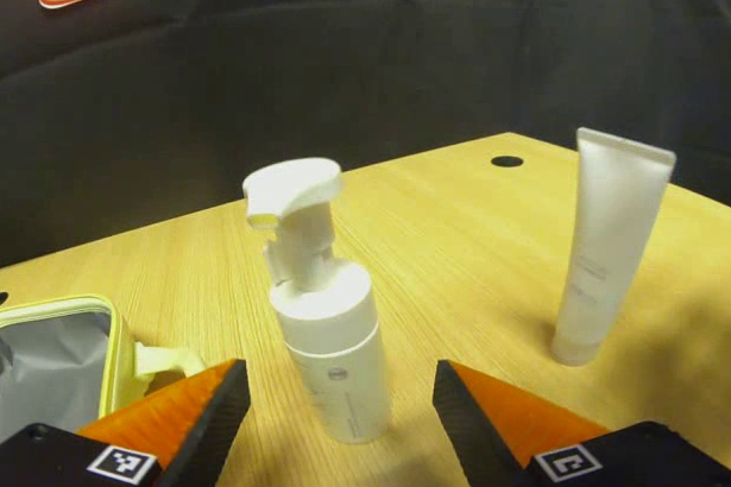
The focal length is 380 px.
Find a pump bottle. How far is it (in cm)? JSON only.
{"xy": [321, 283], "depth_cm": 13.3}
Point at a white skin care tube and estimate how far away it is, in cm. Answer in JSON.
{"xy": [622, 168], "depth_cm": 14.7}
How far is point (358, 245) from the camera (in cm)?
42.2
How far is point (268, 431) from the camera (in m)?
0.225
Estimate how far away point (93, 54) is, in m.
0.405
